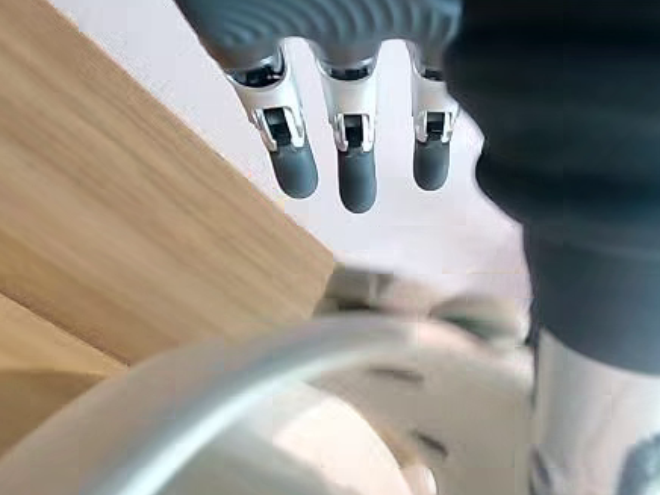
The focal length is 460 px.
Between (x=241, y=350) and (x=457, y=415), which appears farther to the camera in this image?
(x=457, y=415)

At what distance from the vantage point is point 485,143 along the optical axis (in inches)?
2.44

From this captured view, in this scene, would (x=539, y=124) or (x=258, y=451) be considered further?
(x=258, y=451)

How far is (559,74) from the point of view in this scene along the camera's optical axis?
0.151 ft

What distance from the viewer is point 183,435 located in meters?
0.076

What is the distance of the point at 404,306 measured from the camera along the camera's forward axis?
13.9 centimetres

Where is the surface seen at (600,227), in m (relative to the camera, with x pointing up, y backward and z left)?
(0.002, -0.049, -0.031)

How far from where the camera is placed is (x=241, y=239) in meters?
0.122

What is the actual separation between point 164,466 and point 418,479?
0.322ft

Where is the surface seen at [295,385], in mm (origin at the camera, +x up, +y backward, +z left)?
(-38, -127, 9)

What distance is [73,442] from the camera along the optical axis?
7.4 cm

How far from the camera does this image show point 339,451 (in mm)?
131

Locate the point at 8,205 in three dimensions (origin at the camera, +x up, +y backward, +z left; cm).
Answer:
(0.9, -10.2, 6.5)

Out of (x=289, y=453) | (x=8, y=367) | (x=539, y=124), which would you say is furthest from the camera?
(x=289, y=453)

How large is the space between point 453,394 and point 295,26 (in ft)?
0.329

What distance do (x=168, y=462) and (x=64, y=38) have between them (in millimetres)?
87

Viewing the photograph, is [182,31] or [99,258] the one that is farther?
[182,31]

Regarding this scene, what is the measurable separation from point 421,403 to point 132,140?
0.102 m

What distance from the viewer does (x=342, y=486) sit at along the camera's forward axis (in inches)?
5.04

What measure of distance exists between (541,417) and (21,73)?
0.384ft

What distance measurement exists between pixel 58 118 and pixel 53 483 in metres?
0.073

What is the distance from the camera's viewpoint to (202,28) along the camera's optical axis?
3.28 inches

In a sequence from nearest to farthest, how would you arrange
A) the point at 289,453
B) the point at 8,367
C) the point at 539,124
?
1. the point at 539,124
2. the point at 8,367
3. the point at 289,453
